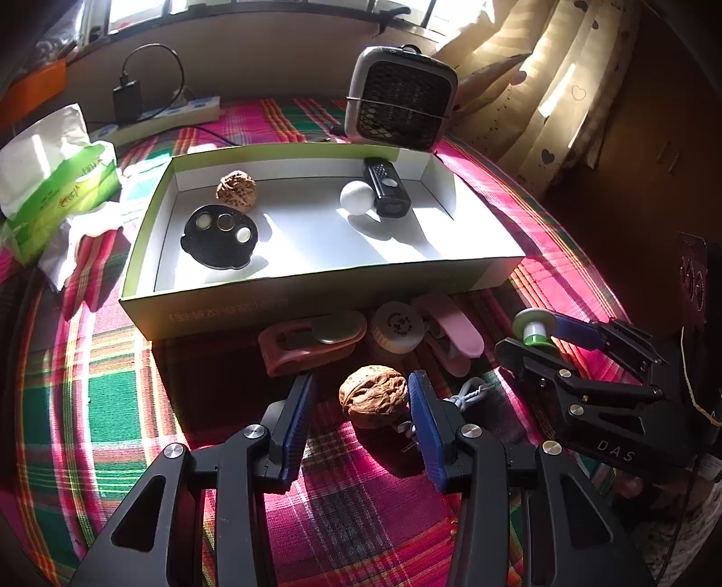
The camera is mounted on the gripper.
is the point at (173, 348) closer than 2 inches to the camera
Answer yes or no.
no

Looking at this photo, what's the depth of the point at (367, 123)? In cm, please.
26.0 centimetres

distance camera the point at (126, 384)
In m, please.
0.100 metres

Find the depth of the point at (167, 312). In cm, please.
10.3 centimetres

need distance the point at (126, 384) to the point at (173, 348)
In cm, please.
3.5 centimetres

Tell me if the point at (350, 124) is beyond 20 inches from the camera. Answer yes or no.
no

